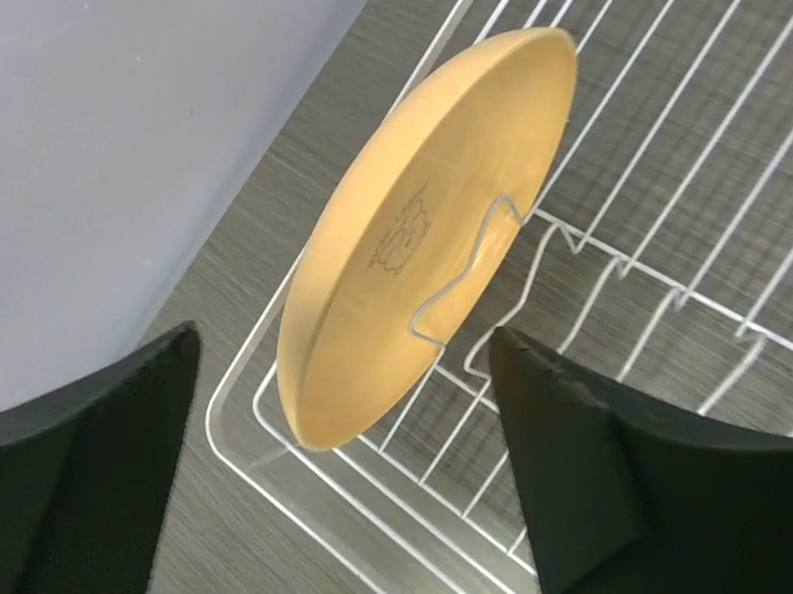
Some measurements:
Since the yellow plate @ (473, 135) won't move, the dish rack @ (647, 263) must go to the left in the image to meet it.
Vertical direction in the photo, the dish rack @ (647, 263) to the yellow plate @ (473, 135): up.
